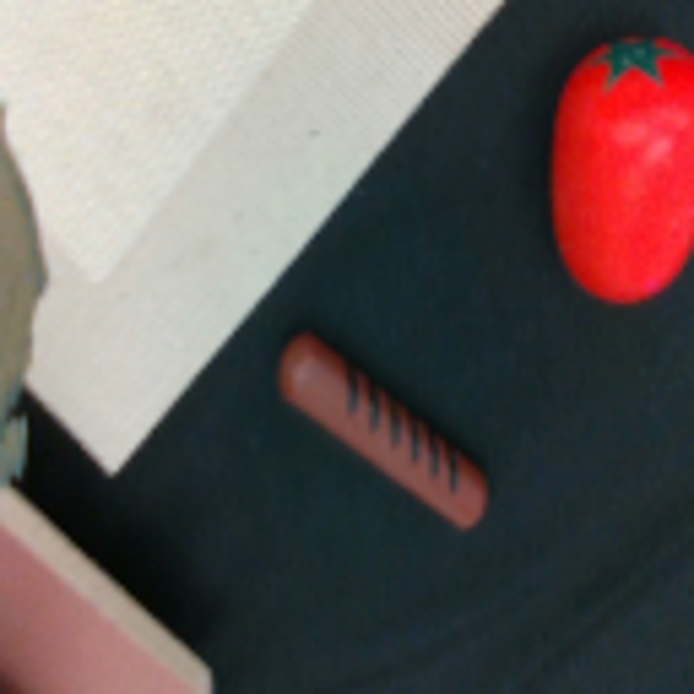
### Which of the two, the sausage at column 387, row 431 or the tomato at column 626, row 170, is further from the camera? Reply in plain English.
Comparing how far the sausage at column 387, row 431 and the tomato at column 626, row 170 are from the camera, the farther is the sausage.

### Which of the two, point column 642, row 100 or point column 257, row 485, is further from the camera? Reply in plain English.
Comparing how far point column 642, row 100 and point column 257, row 485 are from the camera, the farther is point column 257, row 485.

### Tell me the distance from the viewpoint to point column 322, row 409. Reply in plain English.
From the lens, point column 322, row 409 is about 27.9 cm away.

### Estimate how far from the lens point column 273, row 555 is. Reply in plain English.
Seen from the camera, point column 273, row 555 lies at a depth of 31.8 cm.

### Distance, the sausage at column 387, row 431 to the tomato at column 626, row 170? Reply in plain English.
The straight-line distance between the sausage at column 387, row 431 and the tomato at column 626, row 170 is 12.2 cm.

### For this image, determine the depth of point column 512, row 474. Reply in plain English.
The range from the camera to point column 512, row 474 is 31.4 cm.

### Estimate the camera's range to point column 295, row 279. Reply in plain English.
Point column 295, row 279 appears at a camera distance of 27.9 cm.

